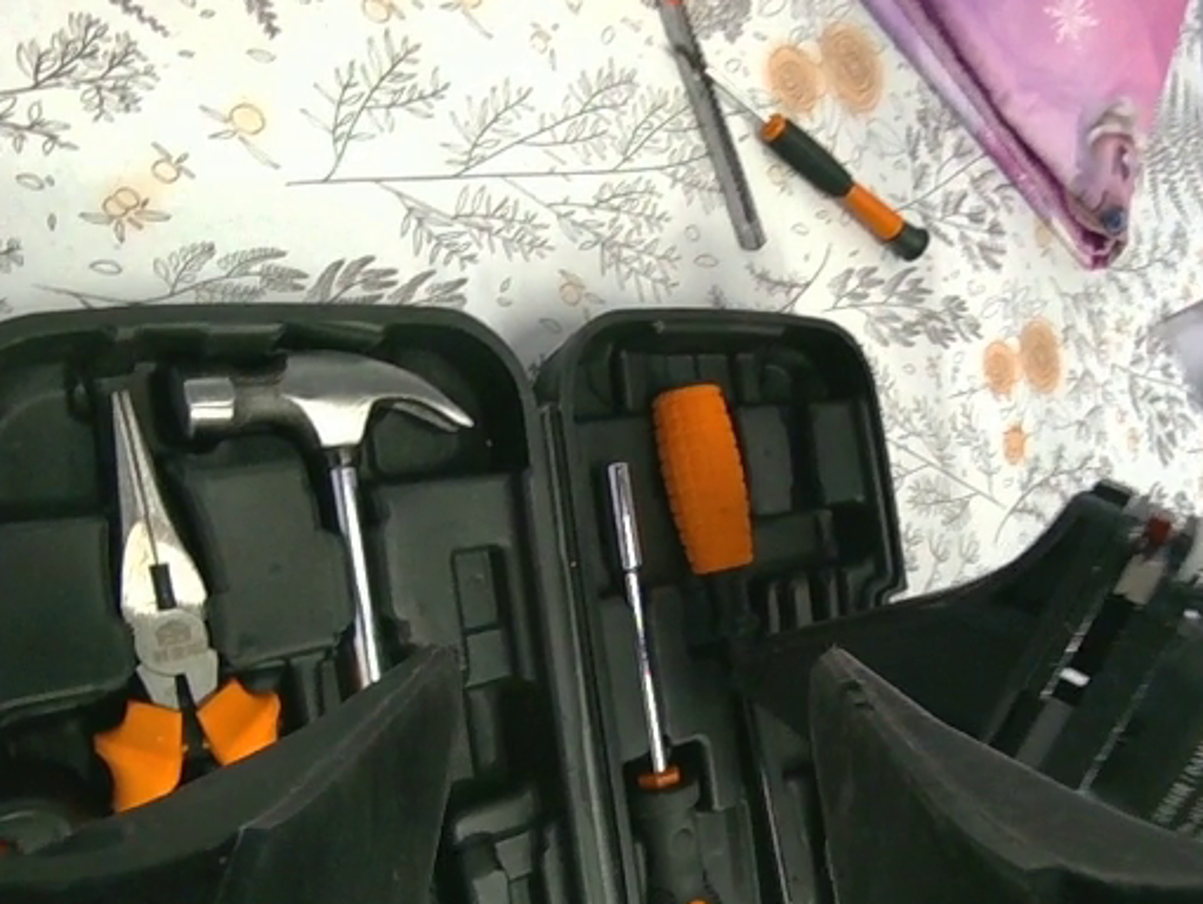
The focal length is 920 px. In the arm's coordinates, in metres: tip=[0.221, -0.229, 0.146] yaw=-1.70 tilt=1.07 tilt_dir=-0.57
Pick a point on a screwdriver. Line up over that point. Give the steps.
Screwdriver: at (781, 135)
Where the gripper would land: (372, 639)
Error right in the picture ≈ 0.164 m
Error up in the picture ≈ 0.191 m
Picture right, in the arm's axes = (cos(yaw), sin(yaw)) = (cos(-1.70), sin(-1.70)) = (-0.129, -0.992)
Picture up, in the arm's axes = (-sin(yaw), cos(yaw)) = (0.992, -0.129)
Move = error right × picture right + error up × picture up = 0.164 × (-0.129, -0.992) + 0.191 × (0.992, -0.129) = (0.168, -0.187) m
Target = tip + move = (0.221, -0.229) + (0.168, -0.187) = (0.389, -0.416) m
Length of the move = √(0.168² + (-0.187)²) = 0.251 m
Lined up before the move (within 0.02 m)? 0.251 ≥ 0.02, so no
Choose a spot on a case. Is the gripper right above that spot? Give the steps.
Case: at (489, 532)
Where the gripper would land: (372, 639)
Error right in the picture ≈ 0.031 m
Error up in the picture ≈ 0.029 m
Picture right, in the arm's axes = (cos(yaw), sin(yaw)) = (cos(-1.70), sin(-1.70)) = (-0.129, -0.992)
Picture up, in the arm's axes = (-sin(yaw), cos(yaw)) = (0.992, -0.129)
Move = error right × picture right + error up × picture up = 0.031 × (-0.129, -0.992) + 0.029 × (0.992, -0.129) = (0.025, -0.034) m
Target = tip + move = (0.221, -0.229) + (0.025, -0.034) = (0.246, -0.263) m
Length of the move = √(0.025² + (-0.034)²) = 0.042 m
Lined up (within 0.02 m)? 0.042 ≥ 0.02, so no
